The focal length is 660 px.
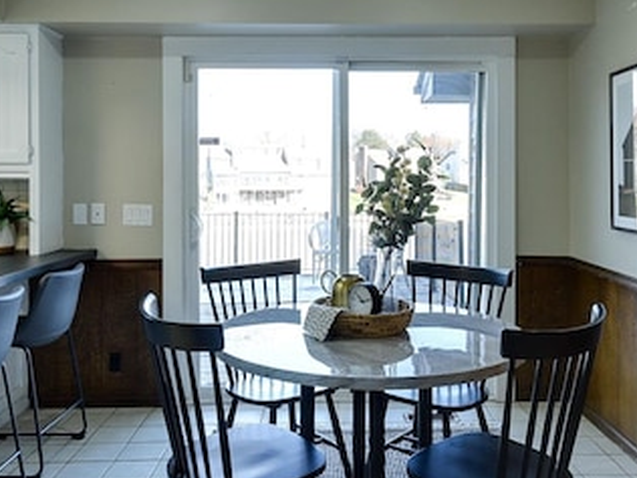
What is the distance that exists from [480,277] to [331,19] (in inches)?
60.2

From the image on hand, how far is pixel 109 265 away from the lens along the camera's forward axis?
376 cm

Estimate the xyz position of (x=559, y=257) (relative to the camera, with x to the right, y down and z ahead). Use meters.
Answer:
(1.37, 0.10, 3.67)

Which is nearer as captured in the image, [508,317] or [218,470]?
[218,470]

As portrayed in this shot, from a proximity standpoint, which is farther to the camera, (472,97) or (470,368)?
(472,97)

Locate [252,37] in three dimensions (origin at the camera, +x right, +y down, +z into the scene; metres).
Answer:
(-0.36, -1.13, 3.59)

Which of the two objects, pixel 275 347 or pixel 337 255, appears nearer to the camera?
pixel 275 347

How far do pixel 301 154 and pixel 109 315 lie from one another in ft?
4.58

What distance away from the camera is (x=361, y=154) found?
3738 millimetres

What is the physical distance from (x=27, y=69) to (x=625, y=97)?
2955 mm

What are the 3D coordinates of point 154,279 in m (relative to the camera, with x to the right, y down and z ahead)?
(-0.91, 0.21, 3.76)

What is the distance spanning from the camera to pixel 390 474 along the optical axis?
2.99 metres

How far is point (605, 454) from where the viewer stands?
3.12 m

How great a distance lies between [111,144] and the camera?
146 inches

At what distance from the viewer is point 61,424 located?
12.0 feet

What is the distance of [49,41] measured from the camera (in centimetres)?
349

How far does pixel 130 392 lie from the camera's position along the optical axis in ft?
12.6

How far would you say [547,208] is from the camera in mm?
3668

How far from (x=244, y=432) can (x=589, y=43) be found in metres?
2.60

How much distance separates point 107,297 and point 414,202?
7.36 feet

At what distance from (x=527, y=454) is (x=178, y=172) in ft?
8.40
